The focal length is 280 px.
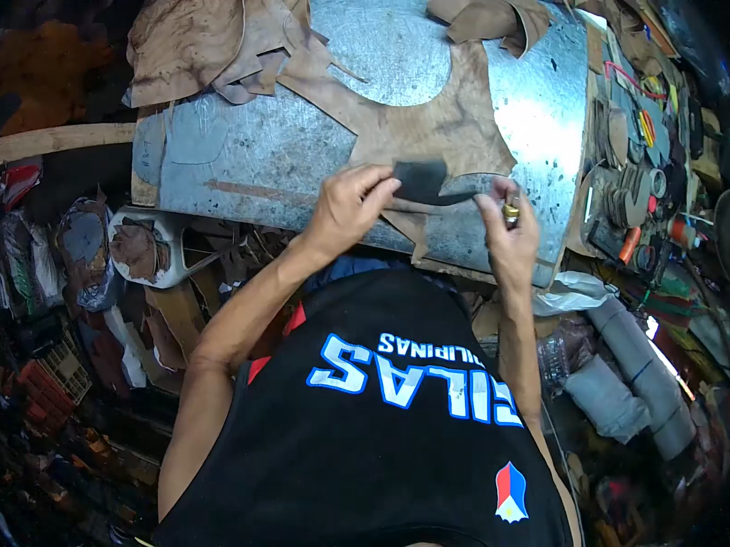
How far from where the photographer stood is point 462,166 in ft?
1.328

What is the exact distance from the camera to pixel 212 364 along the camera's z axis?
29.5 centimetres

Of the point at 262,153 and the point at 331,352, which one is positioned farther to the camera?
the point at 262,153

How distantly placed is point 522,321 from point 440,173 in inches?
7.98

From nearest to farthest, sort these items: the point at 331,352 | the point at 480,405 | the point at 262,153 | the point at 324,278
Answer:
the point at 480,405 → the point at 331,352 → the point at 262,153 → the point at 324,278

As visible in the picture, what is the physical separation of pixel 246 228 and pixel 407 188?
1.135 metres

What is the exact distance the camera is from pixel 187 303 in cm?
112.3

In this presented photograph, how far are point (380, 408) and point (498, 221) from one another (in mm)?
227

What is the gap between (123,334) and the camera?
1072 millimetres

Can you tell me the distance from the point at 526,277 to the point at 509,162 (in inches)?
8.89

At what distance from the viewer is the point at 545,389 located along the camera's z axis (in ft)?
4.653

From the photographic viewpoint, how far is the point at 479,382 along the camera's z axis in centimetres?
26.2

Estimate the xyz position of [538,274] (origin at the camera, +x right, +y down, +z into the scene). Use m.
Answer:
(0.336, 0.002, 0.469)

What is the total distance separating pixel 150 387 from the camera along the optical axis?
47.34 inches

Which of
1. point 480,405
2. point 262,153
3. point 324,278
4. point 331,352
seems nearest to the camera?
point 480,405

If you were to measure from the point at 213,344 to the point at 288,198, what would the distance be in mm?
245

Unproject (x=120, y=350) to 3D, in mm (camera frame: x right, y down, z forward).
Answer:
(-1350, 431, 1071)

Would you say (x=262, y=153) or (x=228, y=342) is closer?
(x=228, y=342)

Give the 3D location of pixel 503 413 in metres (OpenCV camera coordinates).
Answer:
(0.139, 0.137, 0.228)

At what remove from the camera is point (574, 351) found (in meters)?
1.332

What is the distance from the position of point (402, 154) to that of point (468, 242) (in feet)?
0.604

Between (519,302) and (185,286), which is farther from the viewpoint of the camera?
(185,286)

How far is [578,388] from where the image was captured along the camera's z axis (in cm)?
125.5
